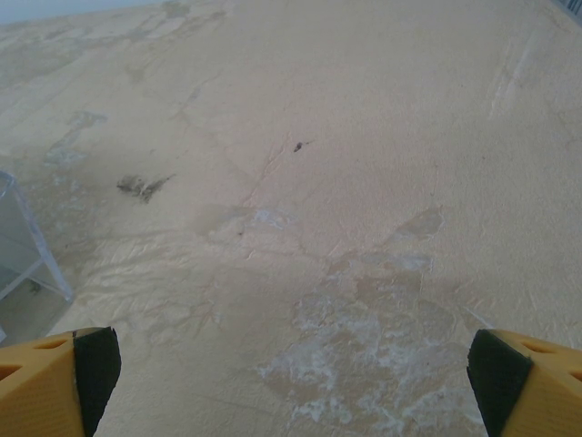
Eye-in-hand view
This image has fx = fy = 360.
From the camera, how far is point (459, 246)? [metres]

about 0.169m

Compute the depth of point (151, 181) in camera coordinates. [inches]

about 8.6in

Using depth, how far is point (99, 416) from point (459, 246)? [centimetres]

about 15.6cm

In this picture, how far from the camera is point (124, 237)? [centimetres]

about 19.4cm

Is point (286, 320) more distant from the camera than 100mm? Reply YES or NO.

YES

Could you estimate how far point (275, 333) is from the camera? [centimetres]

about 15.4cm

